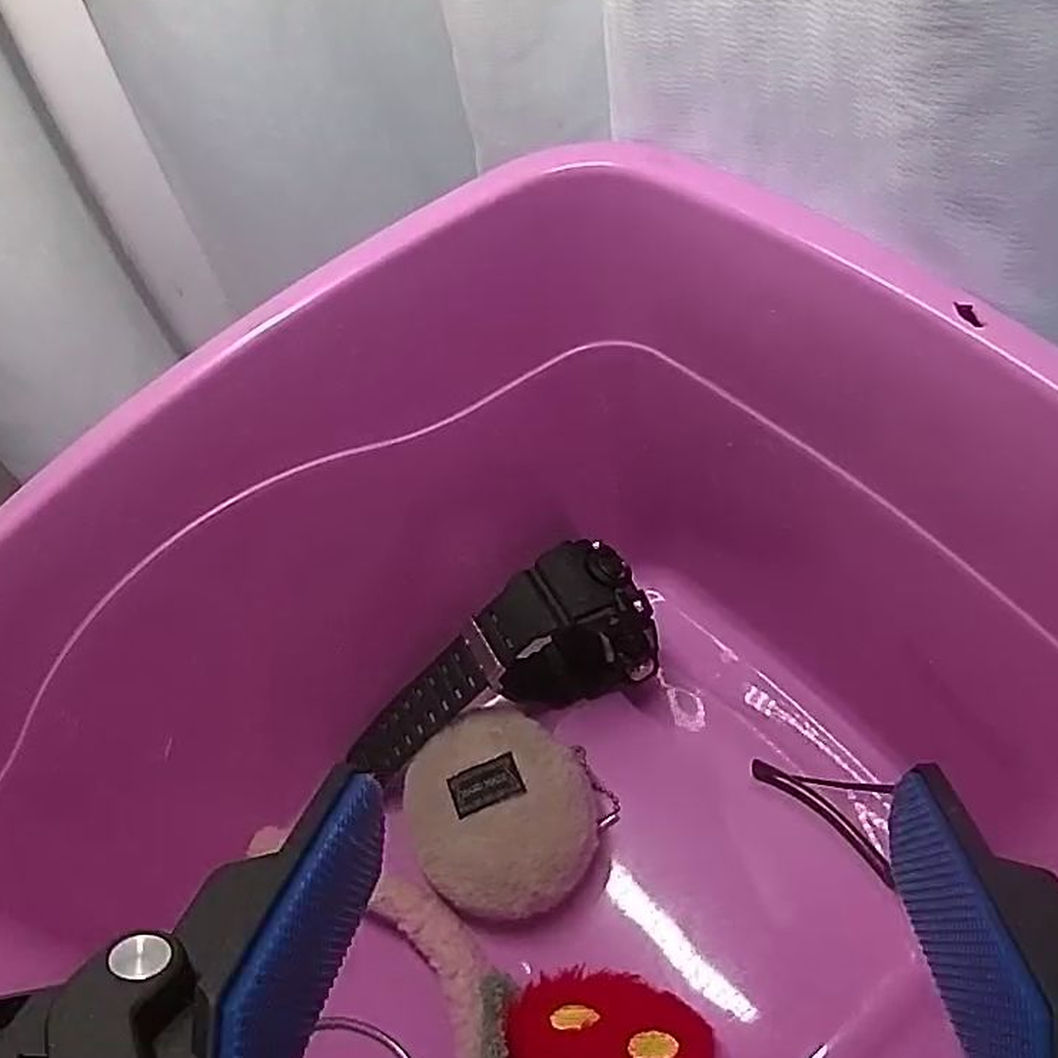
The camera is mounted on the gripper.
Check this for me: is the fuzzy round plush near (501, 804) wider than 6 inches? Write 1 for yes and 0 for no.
0

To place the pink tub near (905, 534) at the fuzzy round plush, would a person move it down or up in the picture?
Down

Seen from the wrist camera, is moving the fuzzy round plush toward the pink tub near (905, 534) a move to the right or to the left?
Right

